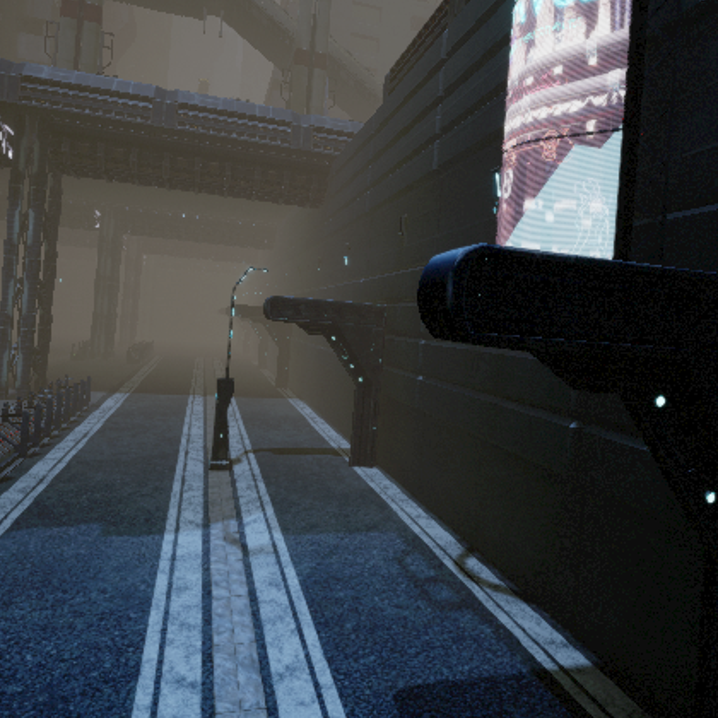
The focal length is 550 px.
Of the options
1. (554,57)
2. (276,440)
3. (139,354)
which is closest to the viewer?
(554,57)

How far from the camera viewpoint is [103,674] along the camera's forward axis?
21.9 ft

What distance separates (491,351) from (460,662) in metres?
5.23

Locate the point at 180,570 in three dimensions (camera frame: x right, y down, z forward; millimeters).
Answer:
(-2968, 3473, 9386)

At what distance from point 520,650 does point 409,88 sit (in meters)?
14.2

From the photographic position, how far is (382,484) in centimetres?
1517

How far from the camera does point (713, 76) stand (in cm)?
615

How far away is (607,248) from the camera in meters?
7.46

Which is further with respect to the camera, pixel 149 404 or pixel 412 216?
pixel 149 404

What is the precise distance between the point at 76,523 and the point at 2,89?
1947 cm

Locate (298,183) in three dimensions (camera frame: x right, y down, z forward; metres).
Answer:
(-2.87, -8.38, 25.43)

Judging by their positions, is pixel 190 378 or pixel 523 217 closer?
pixel 523 217

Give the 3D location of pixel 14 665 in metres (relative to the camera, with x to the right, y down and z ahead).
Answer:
(-4.04, 3.57, 6.71)

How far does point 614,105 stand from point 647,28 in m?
1.26

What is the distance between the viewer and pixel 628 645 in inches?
285

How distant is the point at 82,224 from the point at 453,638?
42.5 m

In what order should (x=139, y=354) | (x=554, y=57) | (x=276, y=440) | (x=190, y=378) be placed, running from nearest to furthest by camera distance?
(x=554, y=57)
(x=276, y=440)
(x=190, y=378)
(x=139, y=354)

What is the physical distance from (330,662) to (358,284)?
556 inches

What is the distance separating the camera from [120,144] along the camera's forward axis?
23.2 metres

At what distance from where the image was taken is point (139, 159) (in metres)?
23.4

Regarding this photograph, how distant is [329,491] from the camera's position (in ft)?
46.6

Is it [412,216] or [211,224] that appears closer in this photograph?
[412,216]

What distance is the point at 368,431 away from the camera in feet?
54.6
